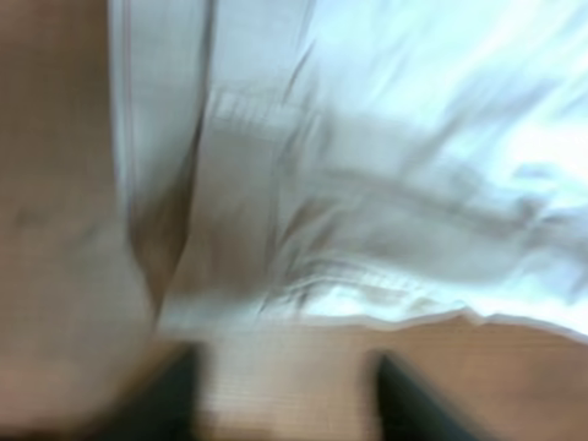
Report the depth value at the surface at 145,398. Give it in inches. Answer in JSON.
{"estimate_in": 2.6}

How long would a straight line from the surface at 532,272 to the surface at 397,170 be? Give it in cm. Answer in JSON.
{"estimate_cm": 13.0}

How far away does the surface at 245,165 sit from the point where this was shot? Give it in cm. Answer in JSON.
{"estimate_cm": 22.4}

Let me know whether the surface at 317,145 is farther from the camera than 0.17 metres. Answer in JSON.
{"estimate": true}

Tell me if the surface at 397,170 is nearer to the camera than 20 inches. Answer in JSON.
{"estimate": true}

